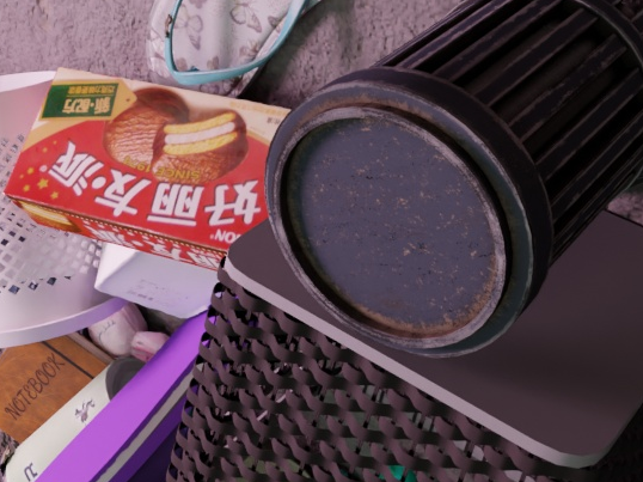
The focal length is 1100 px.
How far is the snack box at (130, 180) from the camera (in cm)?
80.1
